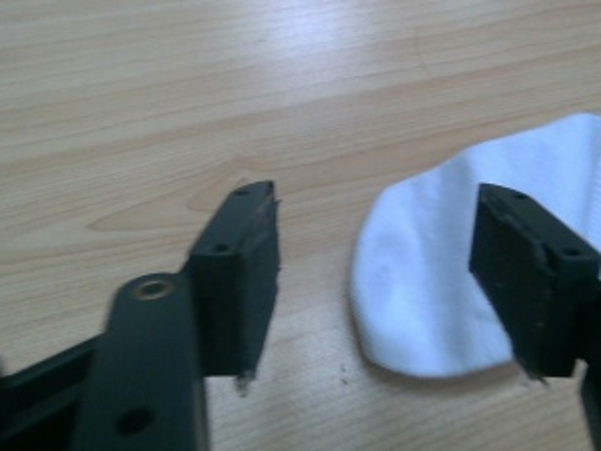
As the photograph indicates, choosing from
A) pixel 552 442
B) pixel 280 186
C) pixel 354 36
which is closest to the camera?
pixel 552 442

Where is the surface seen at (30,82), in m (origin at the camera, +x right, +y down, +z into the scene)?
(-0.126, -0.067, 0.219)

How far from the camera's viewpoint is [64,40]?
0.764 ft

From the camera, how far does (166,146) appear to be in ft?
0.656

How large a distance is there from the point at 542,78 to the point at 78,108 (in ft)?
0.765

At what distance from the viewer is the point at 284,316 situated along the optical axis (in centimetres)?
16.2

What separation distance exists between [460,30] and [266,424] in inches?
8.88

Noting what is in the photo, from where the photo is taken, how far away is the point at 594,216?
0.174 meters

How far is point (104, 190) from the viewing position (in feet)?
0.621

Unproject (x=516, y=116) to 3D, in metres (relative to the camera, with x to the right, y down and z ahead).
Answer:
(0.109, -0.055, 0.208)

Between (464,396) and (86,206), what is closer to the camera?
(464,396)

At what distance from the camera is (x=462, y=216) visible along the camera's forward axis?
0.163 metres

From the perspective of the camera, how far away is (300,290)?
16.6 centimetres

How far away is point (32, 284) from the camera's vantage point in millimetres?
170

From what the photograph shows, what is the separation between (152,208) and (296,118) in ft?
0.251

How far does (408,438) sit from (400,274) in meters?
0.055

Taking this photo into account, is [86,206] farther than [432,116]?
No

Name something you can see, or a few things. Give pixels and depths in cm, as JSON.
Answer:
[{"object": "folded sock", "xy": [432, 268], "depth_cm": 15.6}]
